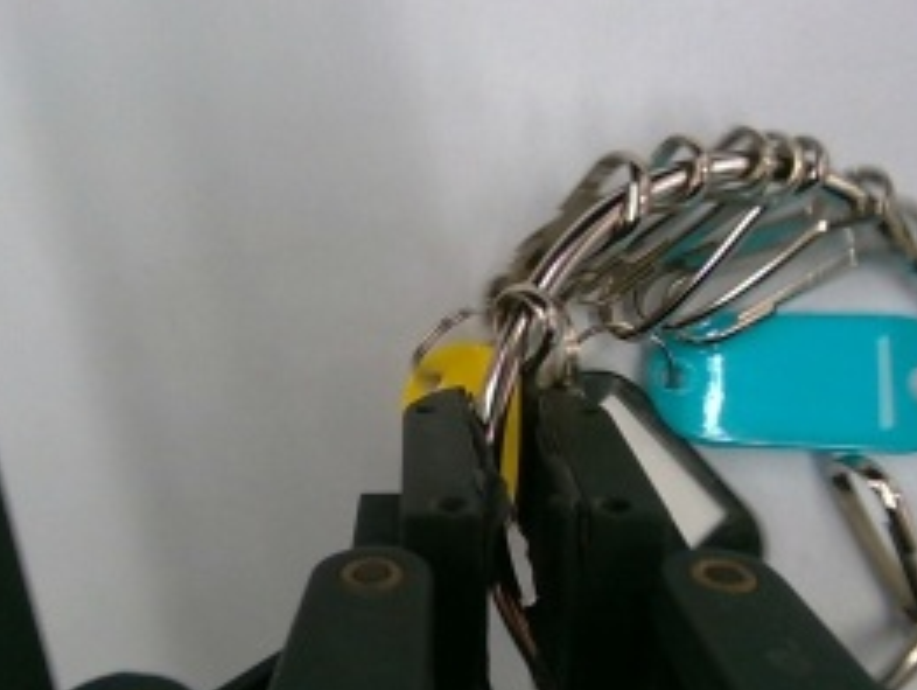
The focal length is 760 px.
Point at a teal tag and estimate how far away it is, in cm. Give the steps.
Pixel: (827, 383)
Endpoints: (813, 316), (813, 446)
Span in pixels = 446 - 316 = 130 px
Physical span ~ 2.0 cm
Distance = focal length * physical span / span in pixels = 760 * 2.0 / 130 = 11.7 cm
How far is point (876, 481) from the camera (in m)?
0.123
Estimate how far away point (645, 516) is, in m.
0.078
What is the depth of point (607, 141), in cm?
12.4
